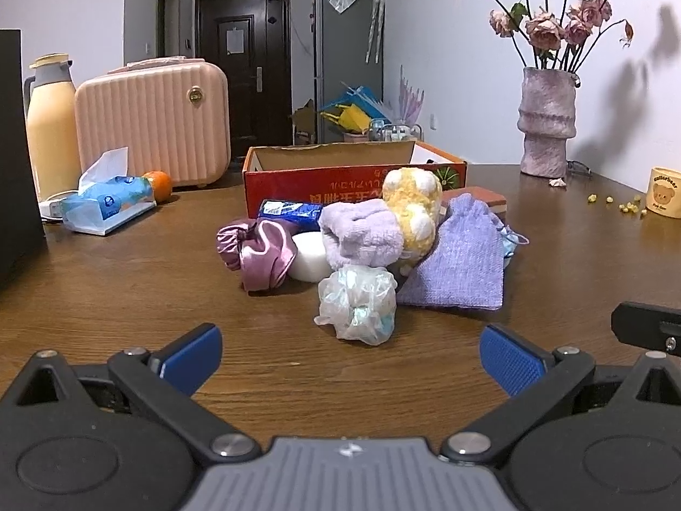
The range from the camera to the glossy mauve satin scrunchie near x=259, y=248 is 37.1 centimeters.
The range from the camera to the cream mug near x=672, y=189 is 56.1 centimeters.
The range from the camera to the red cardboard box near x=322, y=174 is 55.2 centimeters.
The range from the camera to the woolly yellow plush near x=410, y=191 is 38.7 centimeters.
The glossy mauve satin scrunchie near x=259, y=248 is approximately 6.7 centimeters in width.
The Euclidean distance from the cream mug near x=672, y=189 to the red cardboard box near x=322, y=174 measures 61.6 centimeters.
